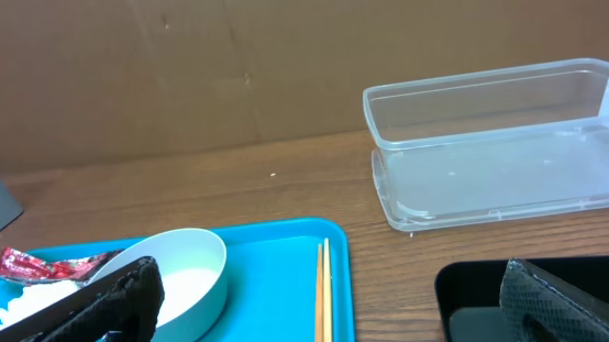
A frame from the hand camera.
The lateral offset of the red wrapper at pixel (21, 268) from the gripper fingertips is 32.2 cm left.
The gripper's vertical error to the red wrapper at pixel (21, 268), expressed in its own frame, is 19.8 cm down.
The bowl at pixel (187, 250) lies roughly 30.6 cm from the fingertips.
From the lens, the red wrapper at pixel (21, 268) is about 36.8 cm away.
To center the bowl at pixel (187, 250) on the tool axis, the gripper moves 14.4 cm left and 17.2 cm down.
